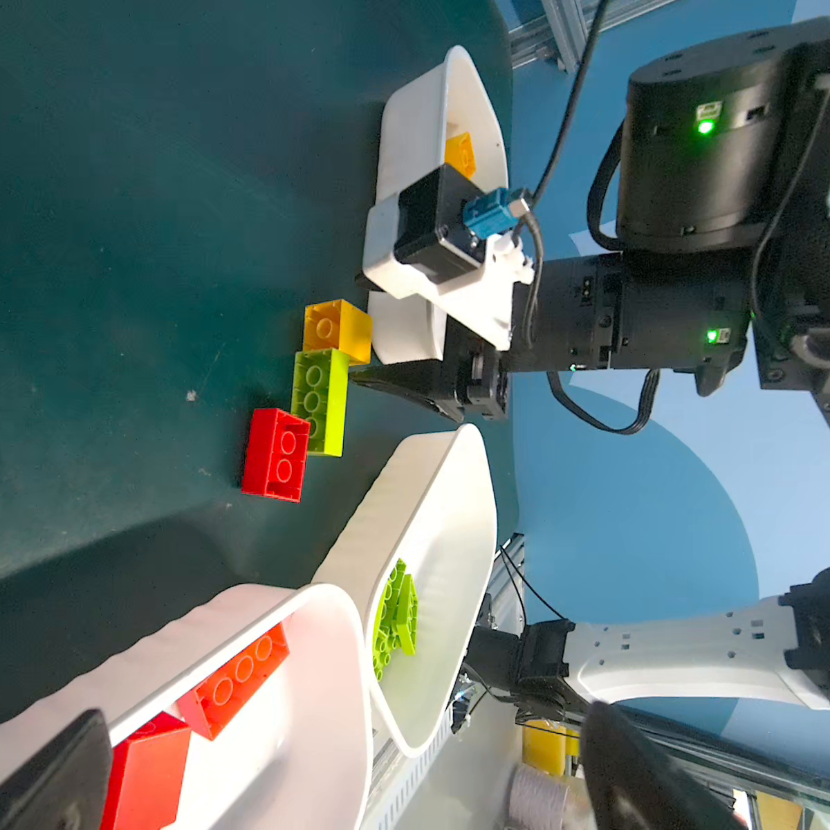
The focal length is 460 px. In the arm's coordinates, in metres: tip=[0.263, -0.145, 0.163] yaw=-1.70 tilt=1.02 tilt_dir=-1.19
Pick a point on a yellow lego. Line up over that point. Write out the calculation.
Yellow lego: pixel (338, 326)
Going straight down, the gripper lands at: (18, 585)
Gap right in the image ~ 0.173 m
Gap up in the image ~ 0.119 m
Image right, in the arm's axes = (cos(yaw), sin(yaw)) = (cos(-1.70), sin(-1.70)) = (-0.129, -0.992)
Image up, in the arm's axes = (-sin(yaw), cos(yaw)) = (0.992, -0.129)
Move = gap right * image right + gap up * image up = 0.173 * (-0.129, -0.992) + 0.119 * (0.992, -0.129) = (0.096, -0.187) m
Goal = tip + move = (0.263, -0.145) + (0.096, -0.187) = (0.359, -0.332) m
Length of the move = sqrt(0.096**2 + (-0.187)**2) = 0.210 m
Lined up to begin with (within 0.02 m)? 0.210 >= 0.02, so no
